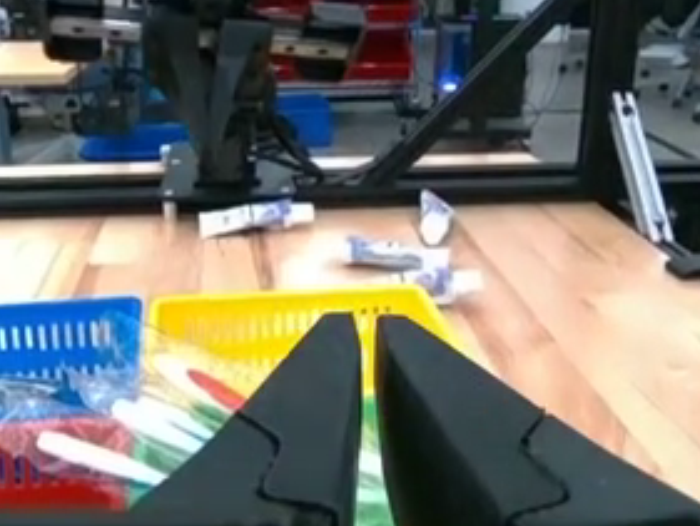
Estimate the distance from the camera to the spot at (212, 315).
about 43.7cm
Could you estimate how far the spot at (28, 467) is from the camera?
about 32.0cm
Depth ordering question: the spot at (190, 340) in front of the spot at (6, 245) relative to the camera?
yes
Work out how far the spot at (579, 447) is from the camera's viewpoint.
about 7.1cm
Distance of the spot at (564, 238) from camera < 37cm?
no
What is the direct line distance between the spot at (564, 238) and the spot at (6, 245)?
about 46.9cm
